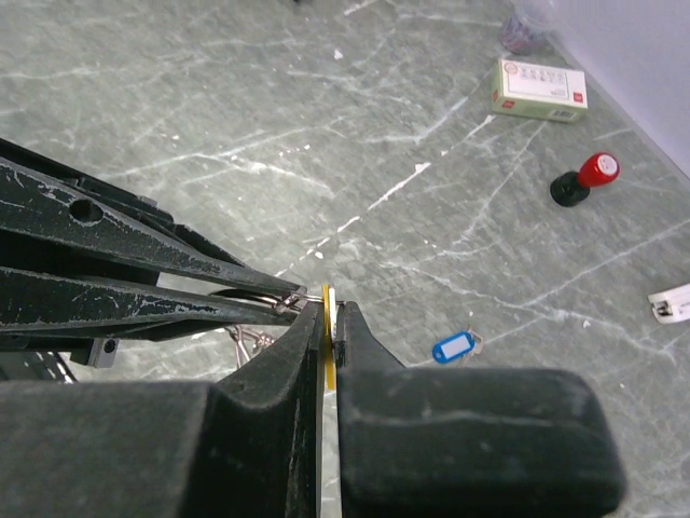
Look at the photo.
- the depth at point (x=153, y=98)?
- 47.3cm
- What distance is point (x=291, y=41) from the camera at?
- 52.1cm
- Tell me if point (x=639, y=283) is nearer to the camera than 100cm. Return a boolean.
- true
